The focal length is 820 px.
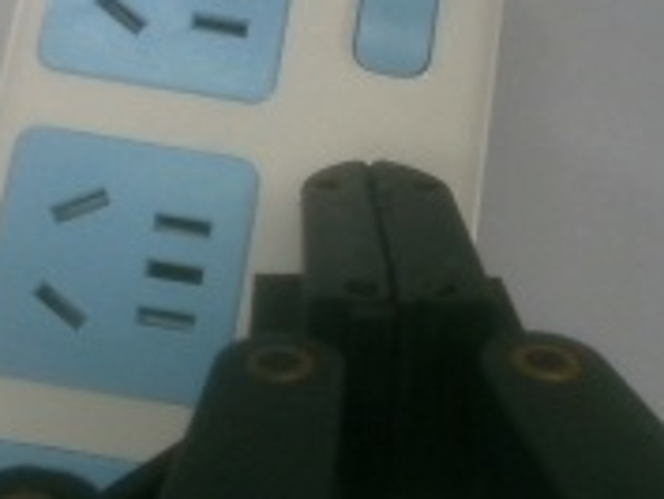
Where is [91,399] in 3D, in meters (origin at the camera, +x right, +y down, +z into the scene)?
(-0.032, 0.020, 0.108)

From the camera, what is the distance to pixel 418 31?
0.387 feet

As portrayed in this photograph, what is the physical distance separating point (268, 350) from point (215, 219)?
0.041 m

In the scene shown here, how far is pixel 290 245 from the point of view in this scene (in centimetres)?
11.3

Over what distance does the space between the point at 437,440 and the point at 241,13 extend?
0.067 m

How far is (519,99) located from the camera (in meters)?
0.149

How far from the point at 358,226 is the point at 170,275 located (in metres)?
0.036

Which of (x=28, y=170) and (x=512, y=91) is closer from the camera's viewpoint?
(x=28, y=170)

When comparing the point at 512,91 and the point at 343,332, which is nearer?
the point at 343,332

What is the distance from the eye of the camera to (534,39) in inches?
5.91

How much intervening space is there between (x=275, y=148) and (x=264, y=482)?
6.3 cm

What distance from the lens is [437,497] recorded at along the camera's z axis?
82 mm

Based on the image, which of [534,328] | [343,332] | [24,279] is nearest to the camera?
[343,332]

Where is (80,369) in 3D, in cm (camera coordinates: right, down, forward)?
(-3.3, 1.6, 10.8)

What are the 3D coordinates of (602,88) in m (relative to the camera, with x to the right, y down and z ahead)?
(0.050, -0.030, 0.150)

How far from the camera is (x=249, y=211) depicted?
113 millimetres

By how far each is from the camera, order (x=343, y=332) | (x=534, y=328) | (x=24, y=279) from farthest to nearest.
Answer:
(x=534, y=328)
(x=24, y=279)
(x=343, y=332)

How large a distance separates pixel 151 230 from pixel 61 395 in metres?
0.025

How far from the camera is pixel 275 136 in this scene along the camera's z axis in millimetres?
114

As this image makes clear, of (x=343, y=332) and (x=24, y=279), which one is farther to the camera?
(x=24, y=279)

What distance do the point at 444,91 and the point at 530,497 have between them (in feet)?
0.224

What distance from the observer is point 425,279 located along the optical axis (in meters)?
0.079

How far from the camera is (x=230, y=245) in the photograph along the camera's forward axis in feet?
0.367
